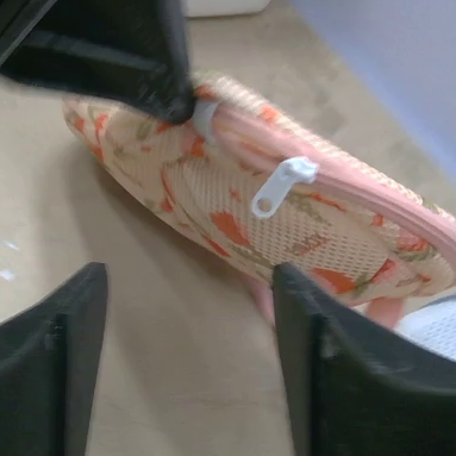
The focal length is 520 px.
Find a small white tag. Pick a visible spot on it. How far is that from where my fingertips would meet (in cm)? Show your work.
Where the fingertips would meet: at (188, 272), depth ≈ 15.0 cm
Small white tag: at (294, 172), depth ≈ 15.8 cm
Ahead = object depth - fingertip depth = 15.8 - 15.0 = 0.8 cm
Right of the fingertips ≈ 3.2 cm
Down from the fingertips ≈ -3.0 cm
Straight-line distance = sqrt(ahead^2 + right^2 + down^2) = sqrt(0.8^2 + 3.2^2 + (-3.0)^2) = 4.5 cm
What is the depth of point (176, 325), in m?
0.346
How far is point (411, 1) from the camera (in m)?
0.572
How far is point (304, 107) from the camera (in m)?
0.546
